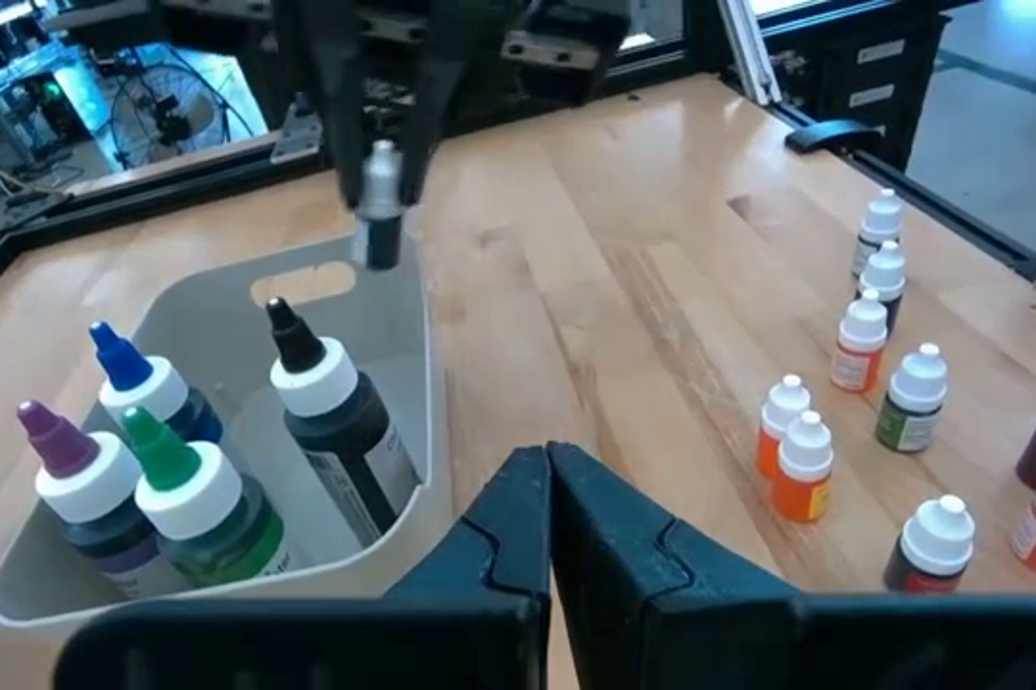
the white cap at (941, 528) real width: 0.022 m
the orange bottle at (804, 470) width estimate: 0.018 m
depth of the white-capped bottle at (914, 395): 0.235 m
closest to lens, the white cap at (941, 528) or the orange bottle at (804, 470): the white cap
